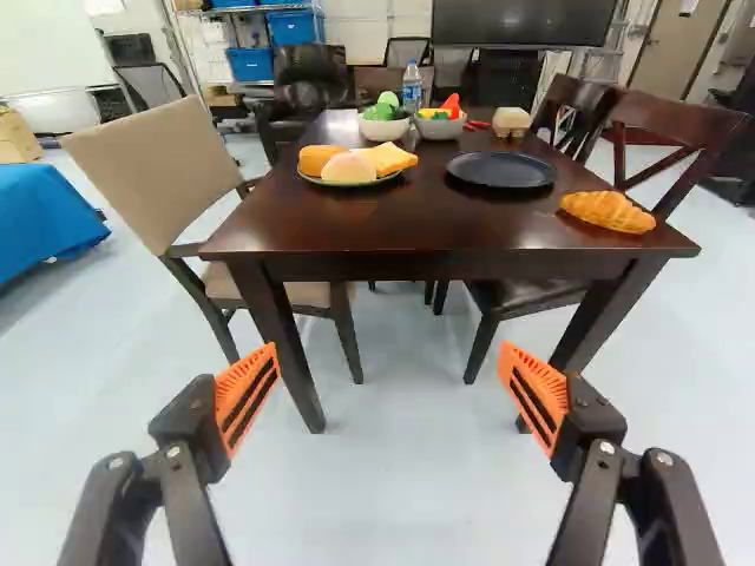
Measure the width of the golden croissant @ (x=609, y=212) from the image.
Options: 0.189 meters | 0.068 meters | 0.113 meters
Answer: 0.068 meters
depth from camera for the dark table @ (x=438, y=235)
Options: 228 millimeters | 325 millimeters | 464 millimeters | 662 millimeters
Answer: 464 millimeters
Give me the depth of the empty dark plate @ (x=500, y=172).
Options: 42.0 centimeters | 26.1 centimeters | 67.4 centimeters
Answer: 67.4 centimeters
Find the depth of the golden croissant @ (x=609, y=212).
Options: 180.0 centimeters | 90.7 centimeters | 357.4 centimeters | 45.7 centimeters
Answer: 45.7 centimeters
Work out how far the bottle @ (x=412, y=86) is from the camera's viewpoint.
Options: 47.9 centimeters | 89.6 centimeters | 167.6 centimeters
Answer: 89.6 centimeters
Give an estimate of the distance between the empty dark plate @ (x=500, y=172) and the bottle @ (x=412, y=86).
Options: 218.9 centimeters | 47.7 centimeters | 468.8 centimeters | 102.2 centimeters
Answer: 47.7 centimeters
